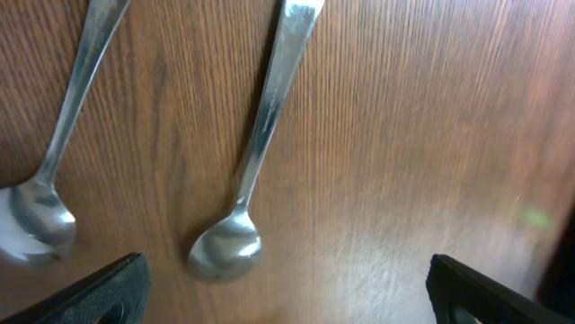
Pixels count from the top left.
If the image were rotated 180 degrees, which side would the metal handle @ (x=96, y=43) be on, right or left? Right
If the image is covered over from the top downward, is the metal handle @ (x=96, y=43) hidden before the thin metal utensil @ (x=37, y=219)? Yes
